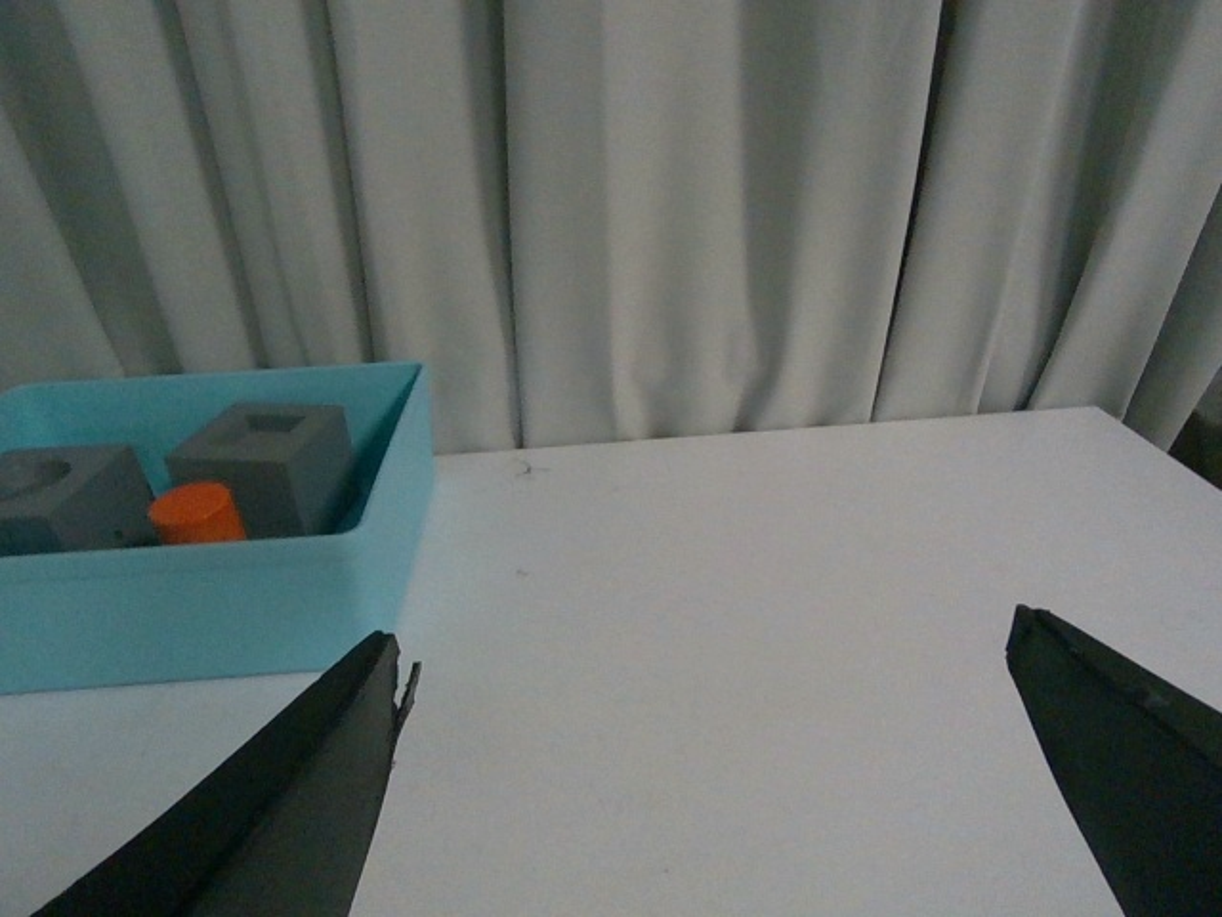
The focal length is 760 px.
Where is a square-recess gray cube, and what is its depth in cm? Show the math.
Pixel: (281, 457)
Opposite edges: (170, 470), (350, 470)
Span in pixels = 350 - 170 = 180 px
True span ≈ 12.2 cm
Distance = focal length * true span / span in pixels = 760 * 12.2 / 180 = 51.5 cm
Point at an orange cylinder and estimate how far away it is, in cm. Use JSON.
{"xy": [193, 514], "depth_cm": 46.1}
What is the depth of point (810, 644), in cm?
47.8
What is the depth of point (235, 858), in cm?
6.4
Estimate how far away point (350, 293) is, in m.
0.59
